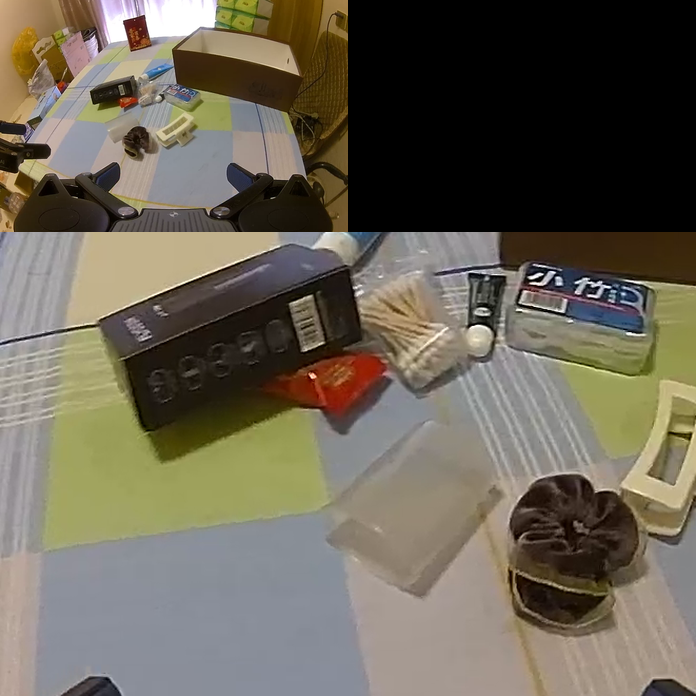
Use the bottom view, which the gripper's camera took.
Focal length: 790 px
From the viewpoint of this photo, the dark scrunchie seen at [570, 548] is 34 cm away.
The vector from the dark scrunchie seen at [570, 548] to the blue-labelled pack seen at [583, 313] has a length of 16 cm.
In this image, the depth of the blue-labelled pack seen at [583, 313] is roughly 43 cm.
